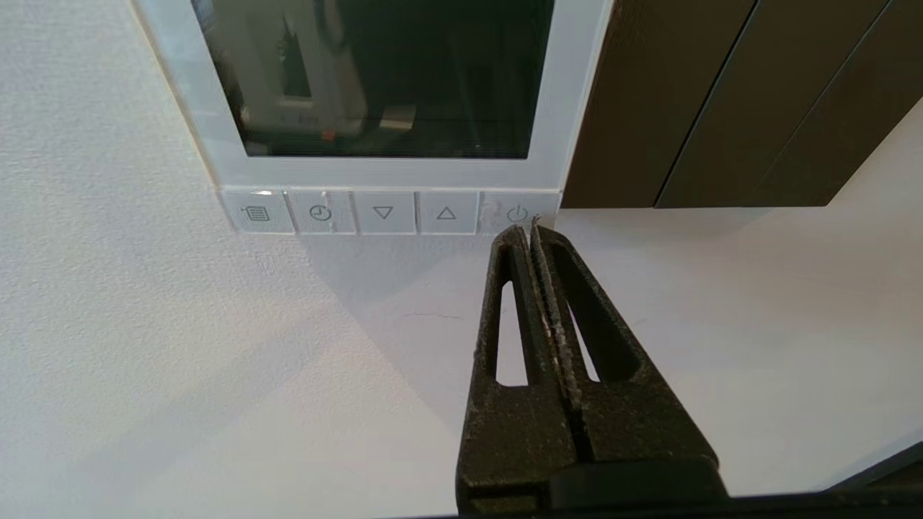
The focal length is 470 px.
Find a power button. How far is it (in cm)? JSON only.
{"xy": [517, 214], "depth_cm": 11.9}
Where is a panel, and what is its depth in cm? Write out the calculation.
Pixel: (570, 94)
Opposite edges: (185, 117), (583, 117)
Size in the image = 583 − 185 = 398 px
Actual size ≈ 8.4 cm
Depth = focal length × actual size / size in the image = 470 × 8.4 / 398 = 9.9 cm
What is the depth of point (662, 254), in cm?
16.3
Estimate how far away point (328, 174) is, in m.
0.110
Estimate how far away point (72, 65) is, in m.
0.104
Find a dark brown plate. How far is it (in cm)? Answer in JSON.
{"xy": [722, 101], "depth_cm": 10.7}
